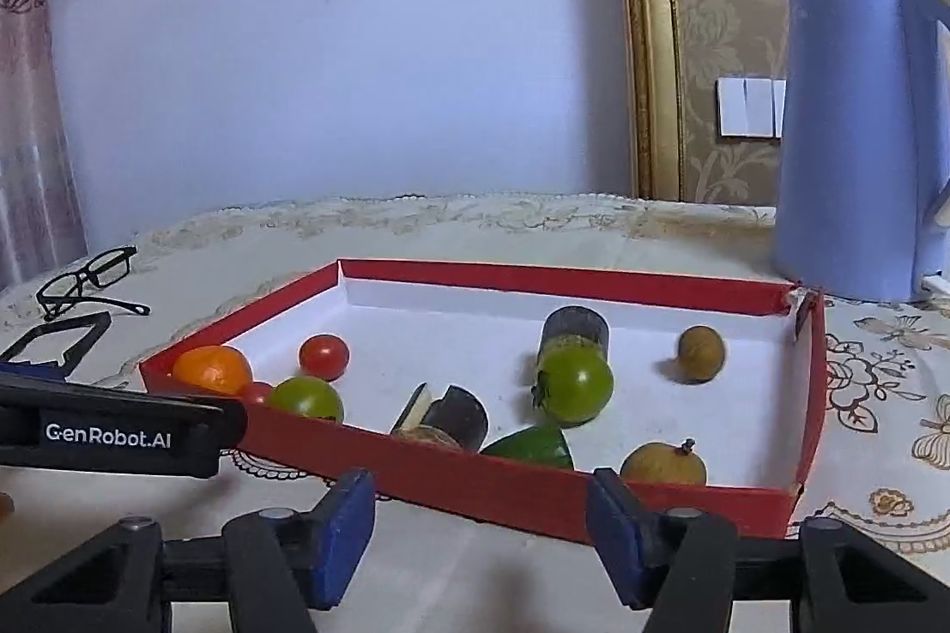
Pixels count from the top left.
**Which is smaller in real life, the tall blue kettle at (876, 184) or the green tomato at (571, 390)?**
The green tomato.

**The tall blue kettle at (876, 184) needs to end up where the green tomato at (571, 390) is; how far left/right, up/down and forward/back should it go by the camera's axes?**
Left by 23.1 centimeters, down by 12.6 centimeters, back by 9.2 centimeters.

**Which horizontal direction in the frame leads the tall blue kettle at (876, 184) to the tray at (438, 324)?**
Left.

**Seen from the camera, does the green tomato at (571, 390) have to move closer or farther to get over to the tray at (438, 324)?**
Farther.

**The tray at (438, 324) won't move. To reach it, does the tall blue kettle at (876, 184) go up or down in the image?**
Down.

